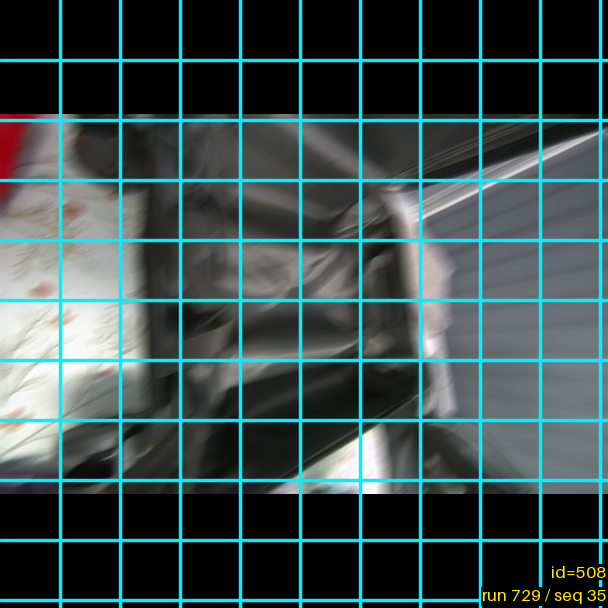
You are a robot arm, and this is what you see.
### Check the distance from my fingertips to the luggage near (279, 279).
22.7 centimeters.

